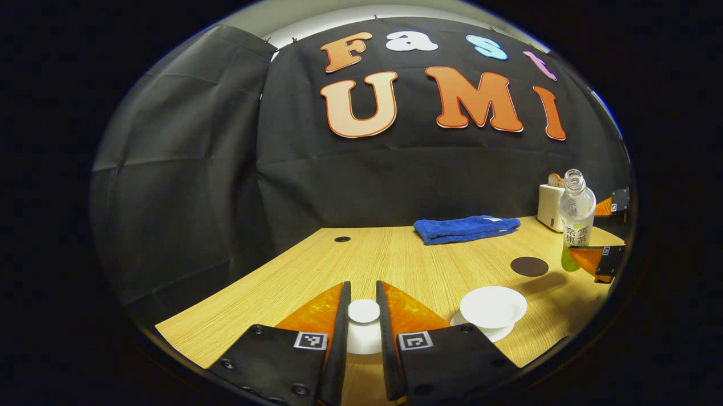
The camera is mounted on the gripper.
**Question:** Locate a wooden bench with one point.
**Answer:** (394,260)

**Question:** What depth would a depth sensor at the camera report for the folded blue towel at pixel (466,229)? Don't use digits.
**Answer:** Twenty inches

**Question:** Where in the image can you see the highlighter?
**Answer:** Not in the image

